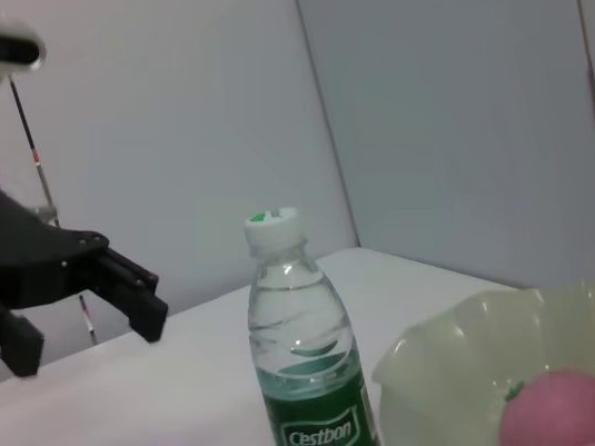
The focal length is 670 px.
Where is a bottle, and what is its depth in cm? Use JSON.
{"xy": [303, 340], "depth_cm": 35.9}
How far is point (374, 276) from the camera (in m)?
0.770
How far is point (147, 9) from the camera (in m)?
0.790
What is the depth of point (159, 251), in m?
0.813
